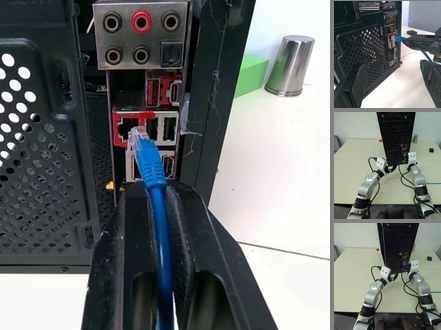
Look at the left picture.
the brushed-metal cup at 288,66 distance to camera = 17.4 inches
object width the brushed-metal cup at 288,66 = 2.0 inches
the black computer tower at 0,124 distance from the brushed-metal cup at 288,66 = 18.6 inches
